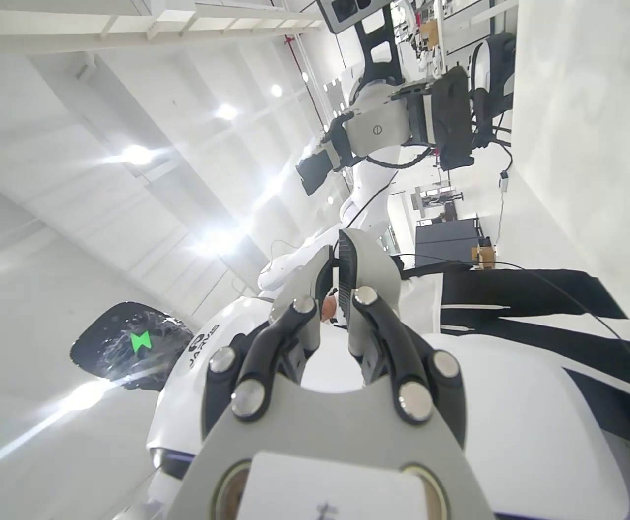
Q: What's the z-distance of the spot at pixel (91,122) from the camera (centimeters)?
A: Close to 324.8 centimeters.
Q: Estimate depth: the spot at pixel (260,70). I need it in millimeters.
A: Its depth is about 5029 millimeters.
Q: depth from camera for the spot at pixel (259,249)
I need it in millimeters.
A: 5118 millimeters.
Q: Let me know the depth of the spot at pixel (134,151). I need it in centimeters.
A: Somewhere near 360.0 centimeters.
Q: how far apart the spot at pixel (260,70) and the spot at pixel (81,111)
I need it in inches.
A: Straight line: 133.9 inches.
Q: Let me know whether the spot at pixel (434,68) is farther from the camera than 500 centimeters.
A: No.
